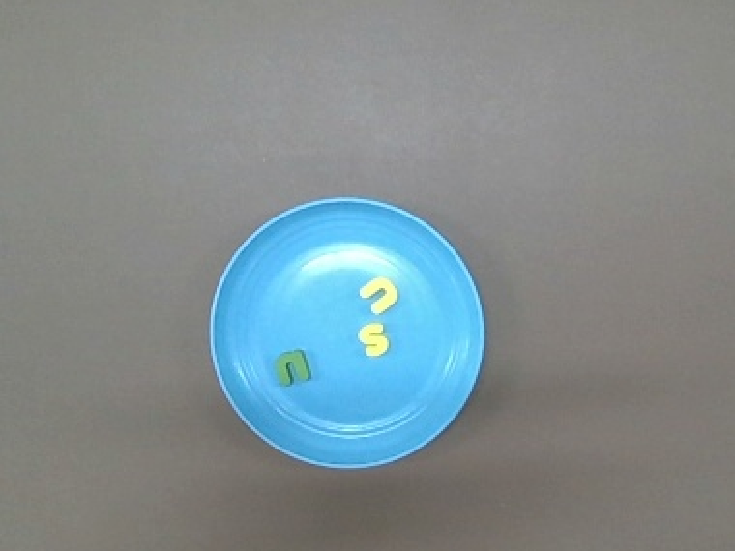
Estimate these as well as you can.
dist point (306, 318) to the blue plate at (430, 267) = 9.9cm.
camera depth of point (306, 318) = 56.4cm.
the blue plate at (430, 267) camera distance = 55.4cm.
